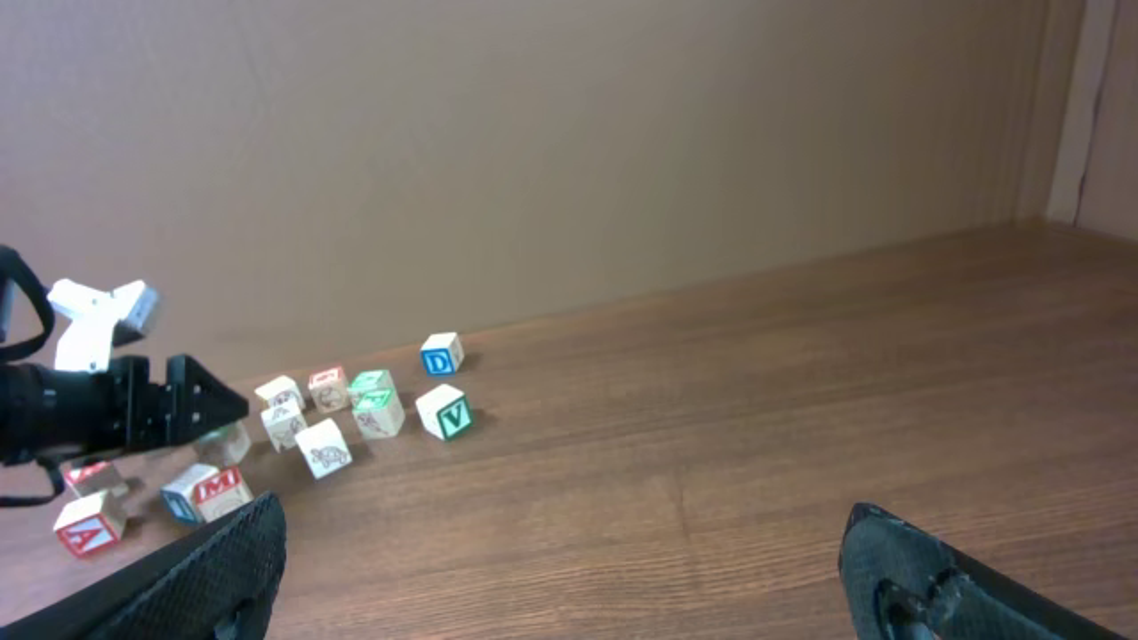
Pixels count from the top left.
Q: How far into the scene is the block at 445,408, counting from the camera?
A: 44.6 cm
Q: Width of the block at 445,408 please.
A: 3.7 cm
